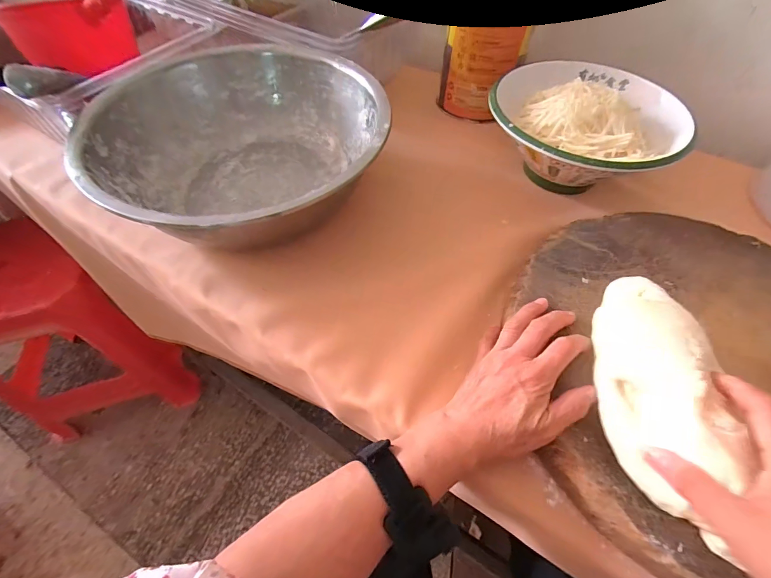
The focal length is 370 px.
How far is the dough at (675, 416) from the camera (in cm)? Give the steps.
Edge pixels: (617, 278), (741, 570)
Actual size ≈ 22.9 cm
Size in pixels = √((741 - 617)² + (570 - 278)²) = 317 px
Depth = focal length × actual size / size in pixels = 370 × 22.9 / 317 = 26.7 cm
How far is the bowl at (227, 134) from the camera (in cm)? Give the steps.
Edge pixels: (64, 146), (383, 146)
Actual size ≈ 38.3 cm
Size in pixels = 383 - 64 = 319 px
Depth = focal length × actual size / size in pixels = 370 × 38.3 / 319 = 44.4 cm
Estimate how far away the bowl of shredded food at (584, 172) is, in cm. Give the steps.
Edge pixels: (496, 122), (695, 122)
Actual size ≈ 25.7 cm
Size in pixels = 695 - 496 = 199 px
Depth = focal length × actual size / size in pixels = 370 × 25.7 / 199 = 47.8 cm
